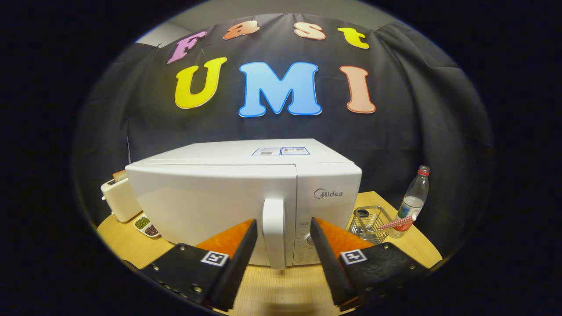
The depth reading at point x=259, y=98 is 21.0 inches.
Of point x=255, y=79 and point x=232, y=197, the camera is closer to point x=232, y=197.
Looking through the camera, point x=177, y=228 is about 6.6 inches away.
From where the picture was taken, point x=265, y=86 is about 20.4 inches away.
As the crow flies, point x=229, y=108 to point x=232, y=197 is 21.2 inches.
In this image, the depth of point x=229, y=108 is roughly 21.3 inches.
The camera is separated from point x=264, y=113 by 21.7 inches.
